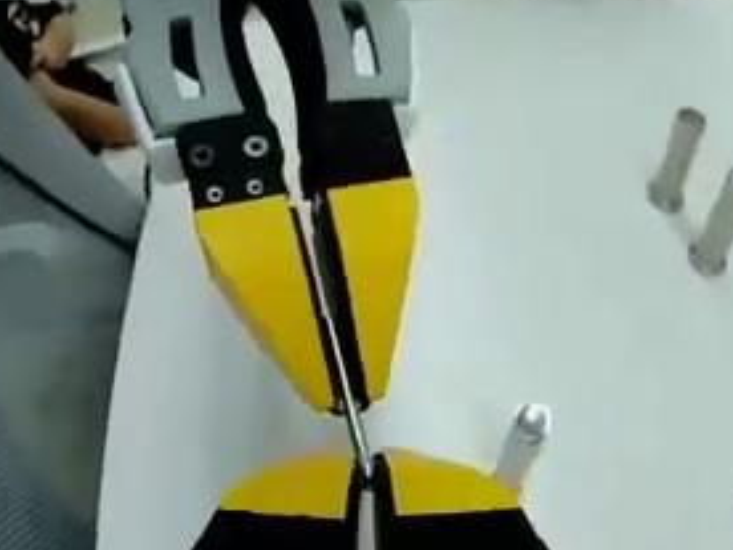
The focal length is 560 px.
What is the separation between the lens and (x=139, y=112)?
4.73 inches

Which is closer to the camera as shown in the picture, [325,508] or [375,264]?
[325,508]

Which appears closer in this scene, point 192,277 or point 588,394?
point 588,394

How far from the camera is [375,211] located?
0.396 feet

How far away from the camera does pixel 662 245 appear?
0.986 ft

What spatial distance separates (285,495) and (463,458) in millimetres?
157

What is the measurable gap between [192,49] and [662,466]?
0.802ft

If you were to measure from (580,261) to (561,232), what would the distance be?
0.023 m

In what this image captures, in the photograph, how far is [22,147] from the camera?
26.8 cm

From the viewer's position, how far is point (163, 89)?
11.9 cm

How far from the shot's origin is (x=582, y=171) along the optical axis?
347 mm

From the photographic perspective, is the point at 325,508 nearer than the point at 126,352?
Yes

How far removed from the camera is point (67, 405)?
0.266 metres

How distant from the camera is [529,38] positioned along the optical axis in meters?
0.467

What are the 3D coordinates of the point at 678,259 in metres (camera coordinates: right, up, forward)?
(0.181, 0.004, 0.293)

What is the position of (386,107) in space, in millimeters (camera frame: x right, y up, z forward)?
(5, 39, 129)

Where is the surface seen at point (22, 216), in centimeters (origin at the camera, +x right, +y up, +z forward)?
(-18.9, 2.7, 26.9)

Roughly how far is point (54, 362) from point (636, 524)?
0.292 meters

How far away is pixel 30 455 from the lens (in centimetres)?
23.4

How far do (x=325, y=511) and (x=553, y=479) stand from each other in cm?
16.7

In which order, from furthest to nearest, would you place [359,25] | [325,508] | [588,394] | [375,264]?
[588,394]
[359,25]
[375,264]
[325,508]

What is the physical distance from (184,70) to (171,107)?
0.045ft

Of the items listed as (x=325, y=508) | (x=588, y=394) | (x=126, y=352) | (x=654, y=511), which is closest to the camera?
(x=325, y=508)
